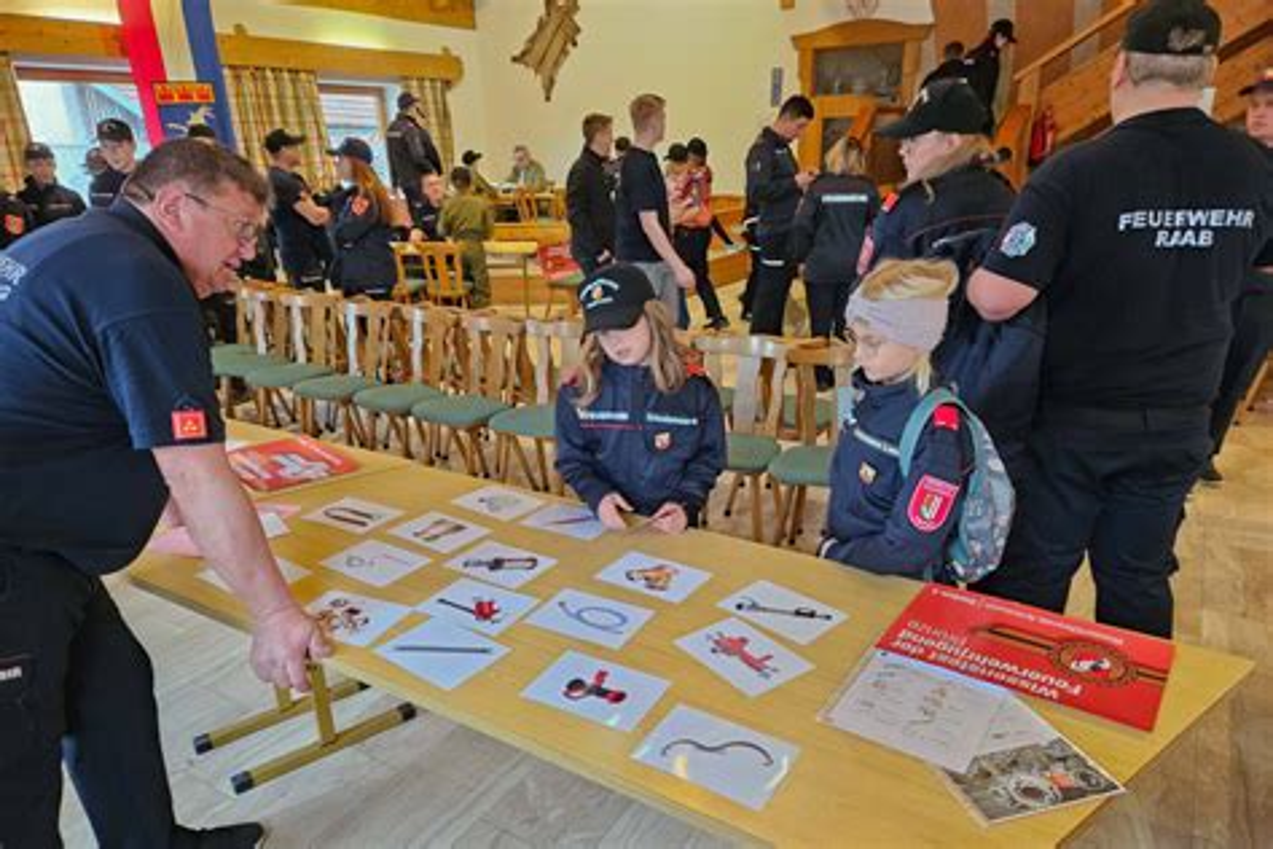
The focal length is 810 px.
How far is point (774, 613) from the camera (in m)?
1.372
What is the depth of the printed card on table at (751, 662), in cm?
124.9
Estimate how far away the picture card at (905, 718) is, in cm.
110.2
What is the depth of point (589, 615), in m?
1.370
